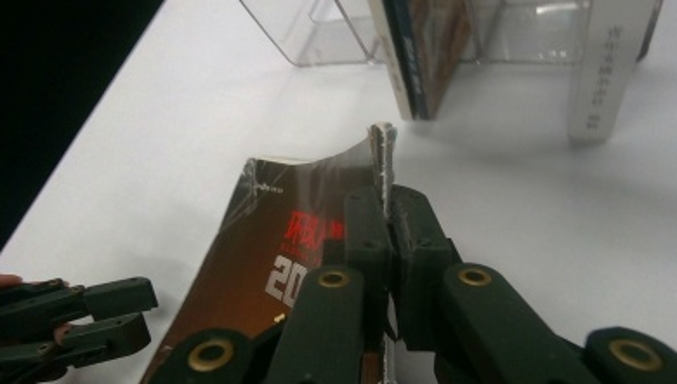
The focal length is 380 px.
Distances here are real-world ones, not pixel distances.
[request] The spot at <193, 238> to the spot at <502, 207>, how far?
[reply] 21.9 cm.
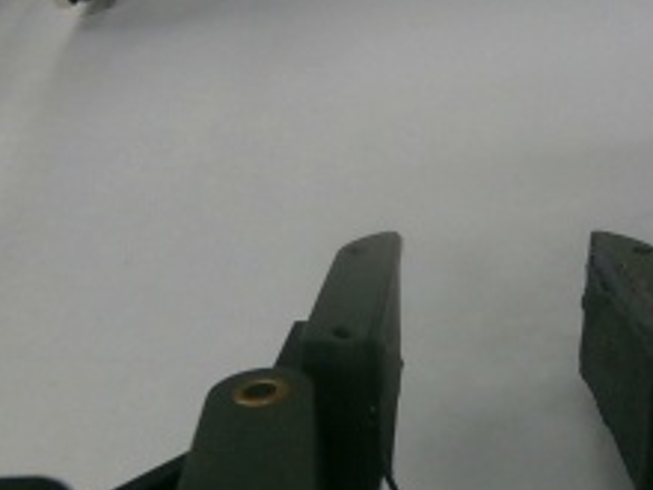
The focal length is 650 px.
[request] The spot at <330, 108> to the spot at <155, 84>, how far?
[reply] 7.9 cm.
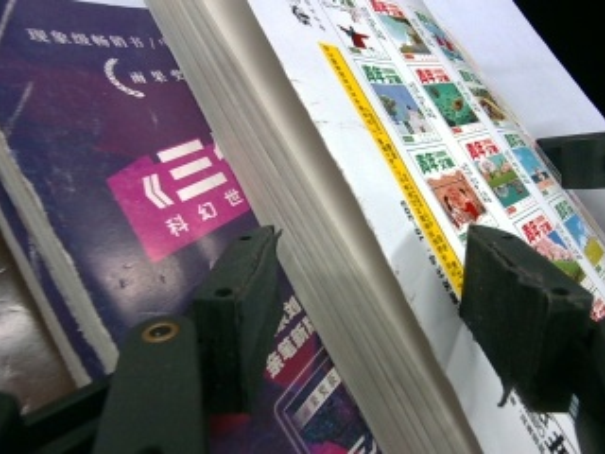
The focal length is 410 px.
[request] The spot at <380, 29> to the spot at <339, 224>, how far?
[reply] 10.3 cm.
